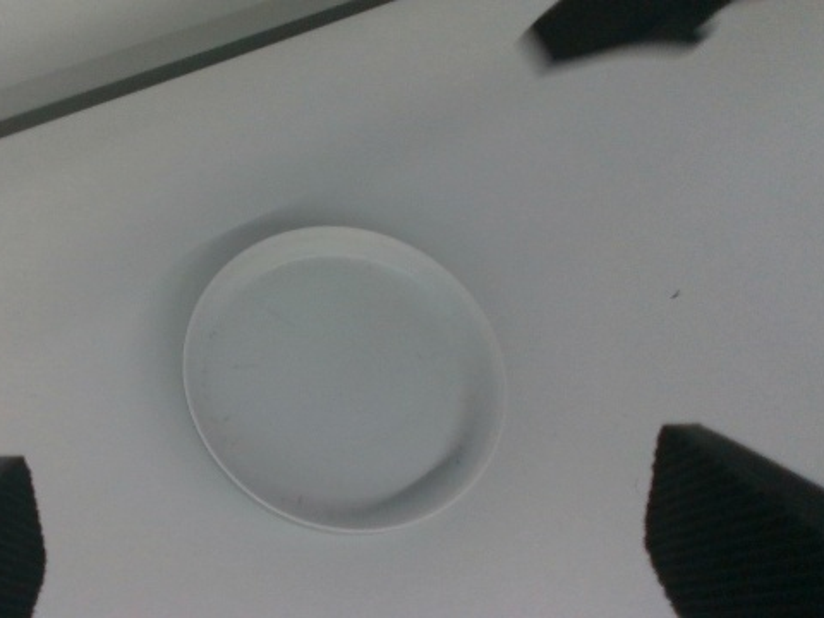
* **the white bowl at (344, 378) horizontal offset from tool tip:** right by 1.7 centimetres
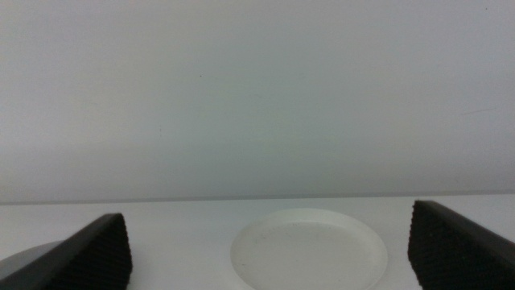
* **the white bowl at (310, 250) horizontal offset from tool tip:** right by 6.4 centimetres
